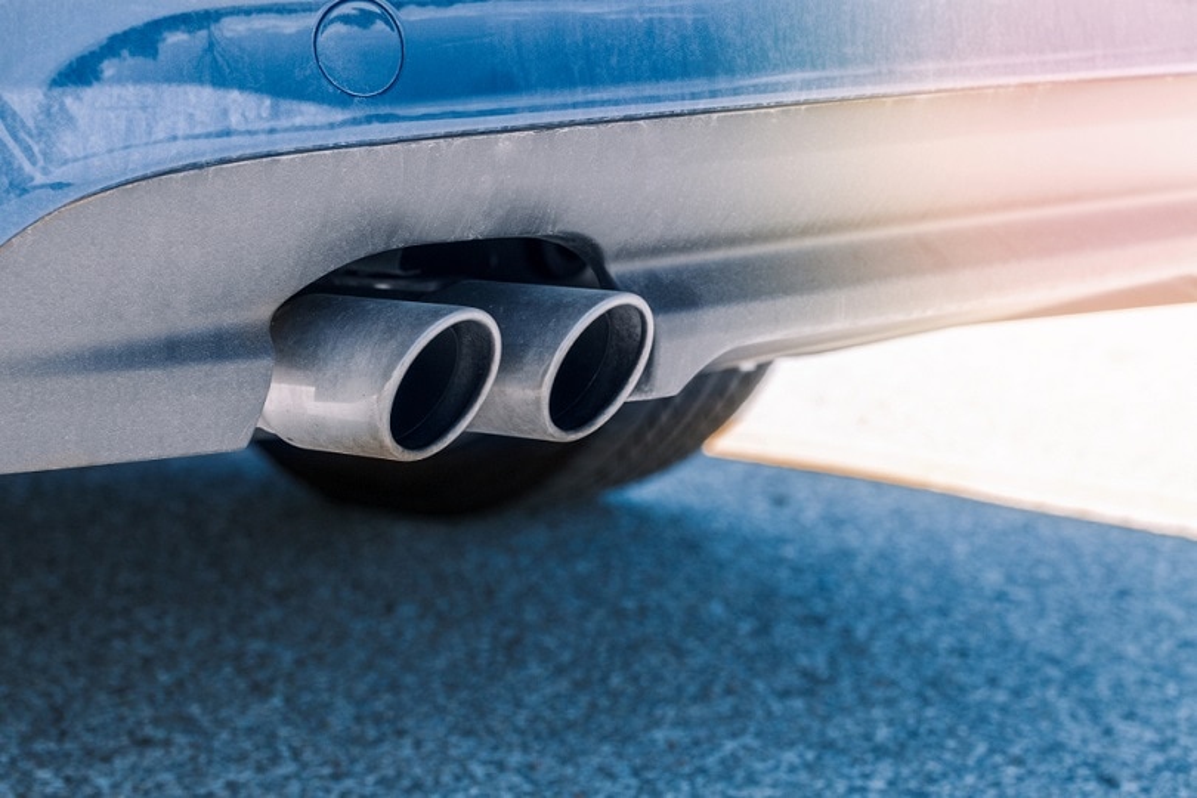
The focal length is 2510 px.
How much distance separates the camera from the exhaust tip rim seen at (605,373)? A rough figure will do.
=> about 1.25 m
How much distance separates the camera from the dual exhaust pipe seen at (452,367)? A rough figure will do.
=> about 1.21 m
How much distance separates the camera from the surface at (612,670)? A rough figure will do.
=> about 1.57 m
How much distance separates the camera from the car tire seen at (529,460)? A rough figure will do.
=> about 1.73 m
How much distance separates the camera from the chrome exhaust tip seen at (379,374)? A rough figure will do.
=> about 1.15 m
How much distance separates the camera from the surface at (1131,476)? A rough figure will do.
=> about 2.02 m
